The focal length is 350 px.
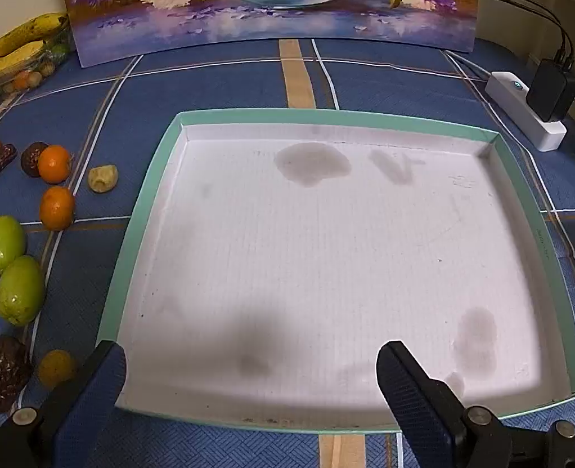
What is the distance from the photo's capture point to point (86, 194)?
0.259 metres

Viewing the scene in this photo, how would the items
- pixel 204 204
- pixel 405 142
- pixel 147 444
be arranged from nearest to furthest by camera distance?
pixel 147 444 → pixel 204 204 → pixel 405 142

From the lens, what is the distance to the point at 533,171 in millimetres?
278

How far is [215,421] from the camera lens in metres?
0.161

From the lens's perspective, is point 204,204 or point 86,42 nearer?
point 204,204

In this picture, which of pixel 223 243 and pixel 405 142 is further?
pixel 405 142

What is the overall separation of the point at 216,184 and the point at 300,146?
7.8cm

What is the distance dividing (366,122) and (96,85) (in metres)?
0.333

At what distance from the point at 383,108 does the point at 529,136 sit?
0.187 metres

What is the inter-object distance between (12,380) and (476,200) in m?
0.364

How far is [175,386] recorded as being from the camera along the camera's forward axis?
17.5 centimetres

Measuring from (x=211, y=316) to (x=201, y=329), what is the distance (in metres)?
0.010

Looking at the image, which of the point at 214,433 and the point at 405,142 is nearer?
the point at 214,433

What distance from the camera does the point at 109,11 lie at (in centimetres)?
35.6

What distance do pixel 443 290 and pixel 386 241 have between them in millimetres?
52

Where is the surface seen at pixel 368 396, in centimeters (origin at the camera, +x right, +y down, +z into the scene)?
(4.7, 8.9, 17.4)

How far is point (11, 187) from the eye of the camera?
0.267 meters

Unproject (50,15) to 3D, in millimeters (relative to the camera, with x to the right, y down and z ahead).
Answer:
(-332, -330, 340)

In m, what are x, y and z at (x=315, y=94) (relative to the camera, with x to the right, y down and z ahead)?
(0.030, -0.138, 0.322)

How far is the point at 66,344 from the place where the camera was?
185 millimetres

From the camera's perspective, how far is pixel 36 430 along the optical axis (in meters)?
0.054

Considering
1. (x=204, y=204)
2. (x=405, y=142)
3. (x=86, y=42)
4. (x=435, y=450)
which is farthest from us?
(x=86, y=42)

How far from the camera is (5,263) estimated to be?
0.197 m
